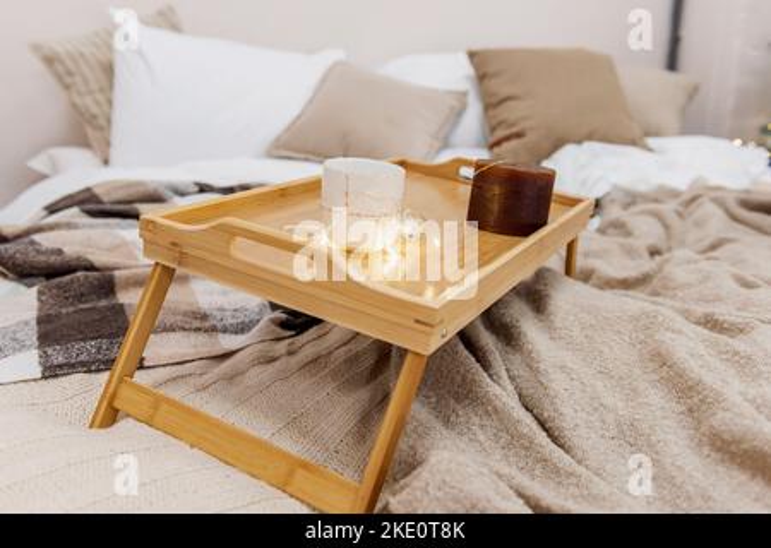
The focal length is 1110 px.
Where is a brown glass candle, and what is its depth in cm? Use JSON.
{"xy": [511, 197], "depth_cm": 143.4}
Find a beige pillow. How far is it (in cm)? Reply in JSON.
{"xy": [370, 119], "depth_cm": 230.8}
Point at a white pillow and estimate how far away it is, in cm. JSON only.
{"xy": [204, 98], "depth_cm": 225.2}
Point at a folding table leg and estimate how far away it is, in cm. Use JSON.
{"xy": [134, 343], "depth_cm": 132.4}
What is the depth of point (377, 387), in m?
1.39
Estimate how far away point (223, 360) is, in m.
1.47
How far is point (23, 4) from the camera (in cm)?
234.9
